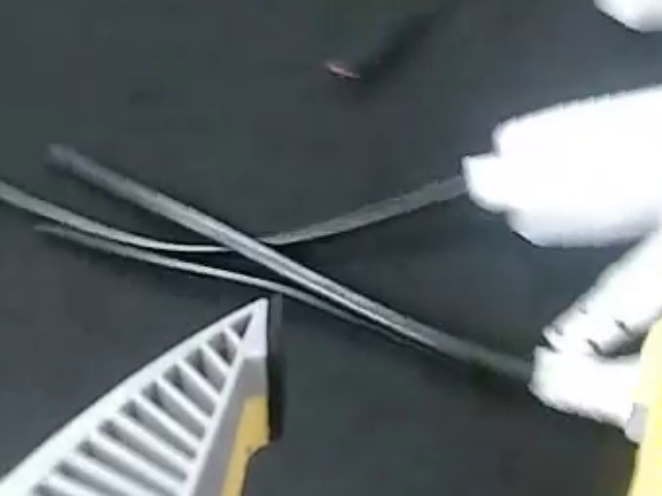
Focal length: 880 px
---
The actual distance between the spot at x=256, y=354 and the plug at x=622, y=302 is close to ten centimetres.
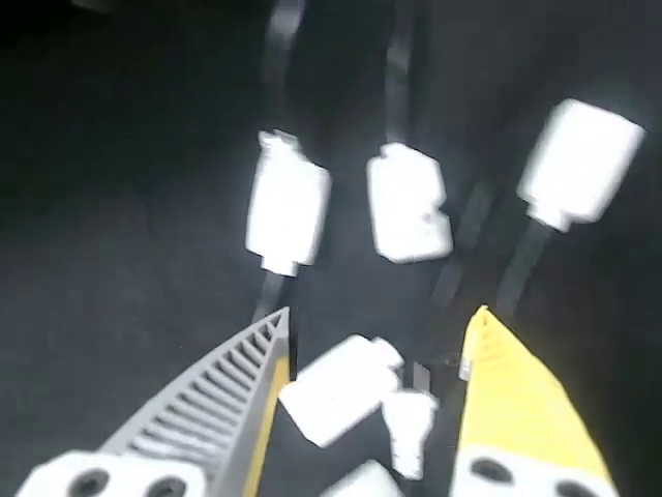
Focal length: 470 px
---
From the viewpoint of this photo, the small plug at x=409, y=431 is twenty-two centimetres away.
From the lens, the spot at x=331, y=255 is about twenty-four centimetres away.
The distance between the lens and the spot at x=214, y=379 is ten centimetres.
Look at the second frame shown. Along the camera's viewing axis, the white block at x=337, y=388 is twenty-one centimetres out.
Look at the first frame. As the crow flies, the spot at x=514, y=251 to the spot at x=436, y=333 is three centimetres.
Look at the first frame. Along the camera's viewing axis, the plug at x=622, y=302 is nineteen centimetres out.
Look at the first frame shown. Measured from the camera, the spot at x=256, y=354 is twelve centimetres away.
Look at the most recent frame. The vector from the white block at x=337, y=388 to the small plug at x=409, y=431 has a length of four centimetres.
